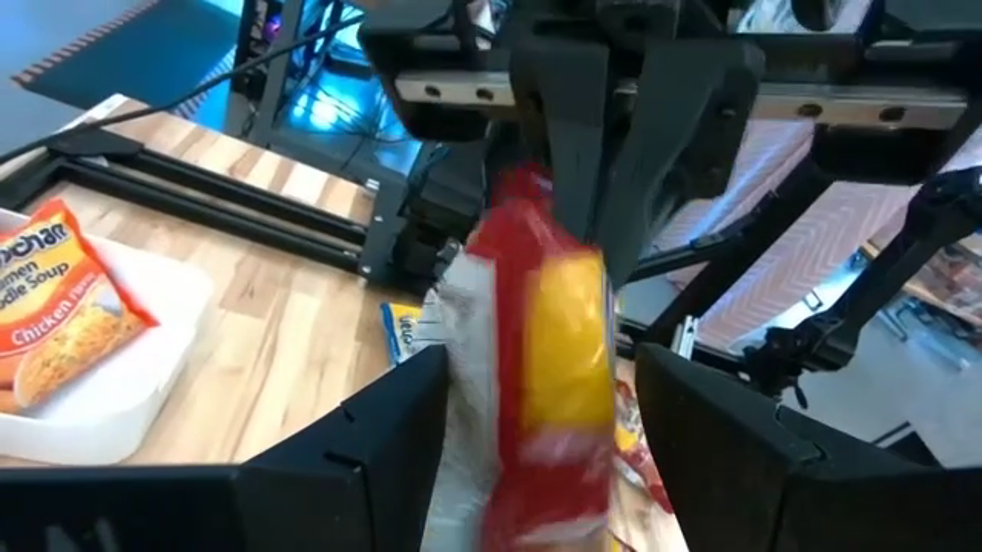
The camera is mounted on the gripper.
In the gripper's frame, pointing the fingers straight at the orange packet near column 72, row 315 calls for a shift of 300 mm left and 81 mm down.
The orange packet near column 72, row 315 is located 374 mm from the end effector's fingertips.
